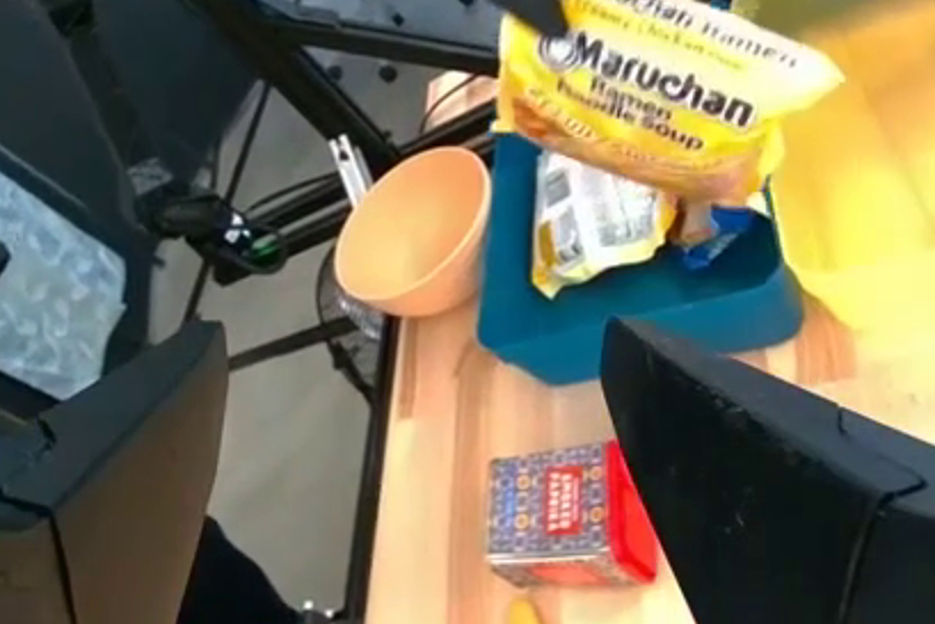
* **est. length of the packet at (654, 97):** 12.2cm.
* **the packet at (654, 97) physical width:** 7.9cm.
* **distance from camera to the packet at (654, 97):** 31.1cm.
